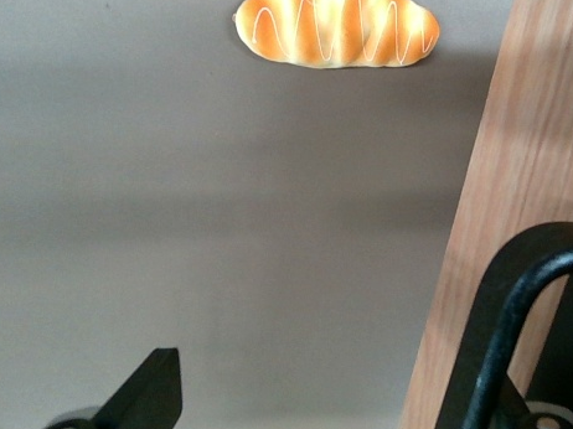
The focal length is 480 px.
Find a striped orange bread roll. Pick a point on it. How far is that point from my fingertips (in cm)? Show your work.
Where the fingertips would meet: at (319, 331), depth ≈ 16.3 cm
Striped orange bread roll: at (333, 17), depth ≈ 29.8 cm
Forward = object depth − fingertip depth = 29.8 − 16.3 = 13.5 cm
Right of the fingertips ≈ -0.1 cm
Down from the fingertips ≈ -15.1 cm
Straight-line distance = √(forward² + right² + down²) = √(13.5² + (-0.1)² + (-15.1)²) = 20.3 cm
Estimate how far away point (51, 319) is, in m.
0.373
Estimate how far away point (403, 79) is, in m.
0.359
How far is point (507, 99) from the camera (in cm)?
17.8
